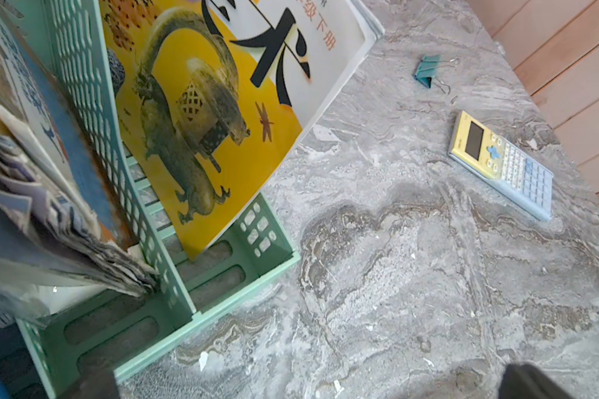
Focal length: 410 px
[request] How far is the calculator from me, looking through this camera?
[reply] 544 millimetres.
[request] What is the true length of the calculator, not its size in pixels?
[reply] 161 millimetres.
